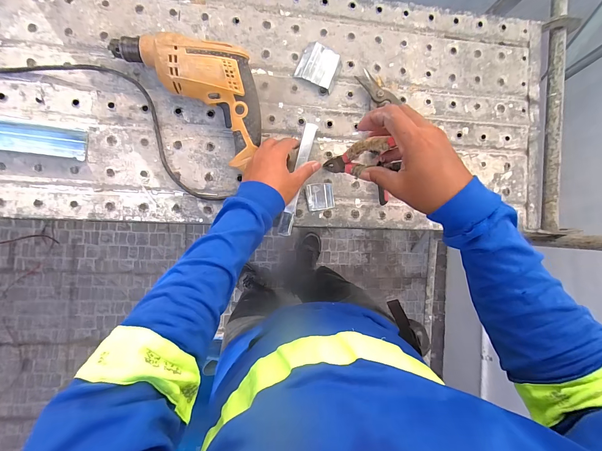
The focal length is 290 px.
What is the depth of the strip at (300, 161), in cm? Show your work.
Opposite edges: (311, 123), (282, 236)
Real span ≈ 17.9 cm
Span in the image = √((311 − 282)² + (236 − 123)²) = 117 px
Distance from the camera = focal length × real span ÷ span in the image = 290 × 17.9 ÷ 117 = 44.4 cm
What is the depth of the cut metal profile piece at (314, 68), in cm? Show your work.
Opposite edges: (338, 54), (320, 94)
Real span ≈ 7.4 cm
Span in the image = √((338 − 320)² + (94 − 54)²) = 44 px
Distance from the camera = focal length × real span ÷ span in the image = 290 × 7.4 ÷ 44 = 48.8 cm
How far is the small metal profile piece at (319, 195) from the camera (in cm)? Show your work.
Opposite edges: (305, 197), (333, 197)
Real span ≈ 4.9 cm
Span in the image = 333 − 305 = 28 px
Distance from the camera = focal length × real span ÷ span in the image = 290 × 4.9 ÷ 28 = 50.8 cm
